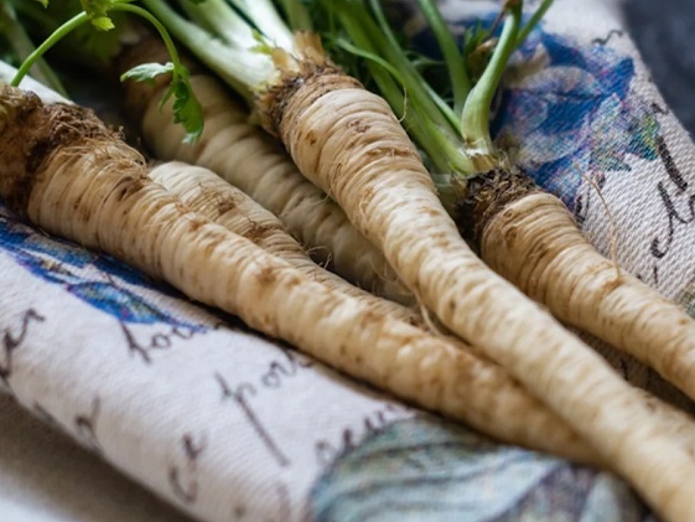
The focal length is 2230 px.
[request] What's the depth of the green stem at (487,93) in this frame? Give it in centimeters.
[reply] Approximately 47.0cm.
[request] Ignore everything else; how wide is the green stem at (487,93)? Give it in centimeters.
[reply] Approximately 0.4cm.
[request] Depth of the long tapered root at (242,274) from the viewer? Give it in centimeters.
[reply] Approximately 43.5cm.
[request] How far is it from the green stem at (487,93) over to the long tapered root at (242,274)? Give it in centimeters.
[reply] Approximately 7.1cm.
